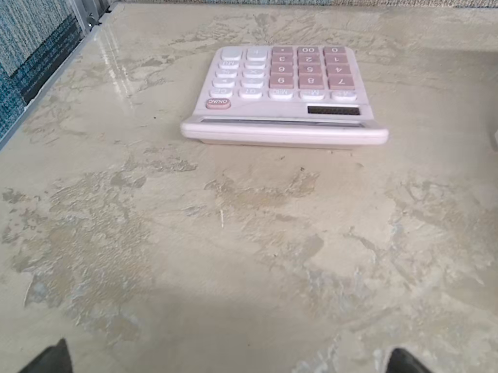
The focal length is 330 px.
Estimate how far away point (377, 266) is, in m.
0.18
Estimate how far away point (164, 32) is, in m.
0.35
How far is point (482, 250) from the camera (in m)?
0.18
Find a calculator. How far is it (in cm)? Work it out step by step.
Location: (280, 94)
Edges: (199, 93), (367, 97)
Span in pixels = √((367 − 199)² + (97 − 93)²) = 168 px
Physical span ≈ 11.9 cm
Distance from the camera = focal length × physical span ÷ span in pixels = 330 × 11.9 ÷ 168 = 23.4 cm
